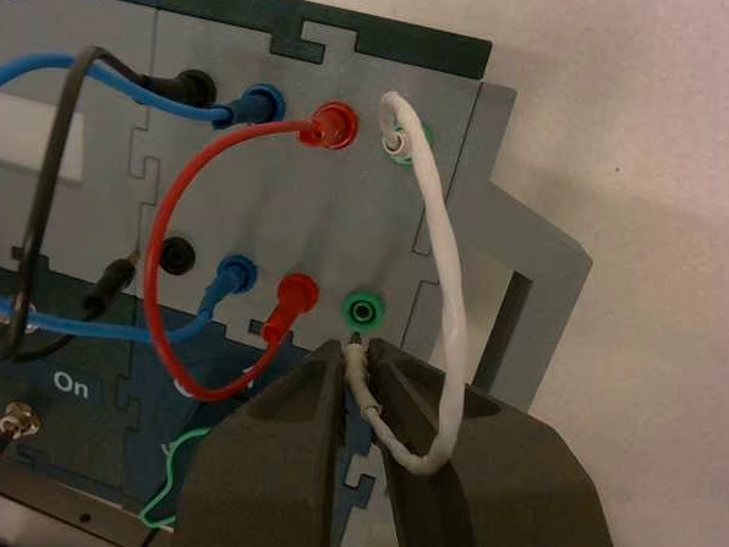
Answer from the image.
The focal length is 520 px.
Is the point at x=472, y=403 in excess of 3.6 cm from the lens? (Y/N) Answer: Y
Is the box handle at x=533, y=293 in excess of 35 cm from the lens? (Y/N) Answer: N
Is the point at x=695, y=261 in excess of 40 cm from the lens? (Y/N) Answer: N
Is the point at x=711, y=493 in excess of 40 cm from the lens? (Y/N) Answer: N
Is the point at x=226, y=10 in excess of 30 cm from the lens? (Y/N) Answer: N
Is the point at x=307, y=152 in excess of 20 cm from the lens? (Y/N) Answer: N
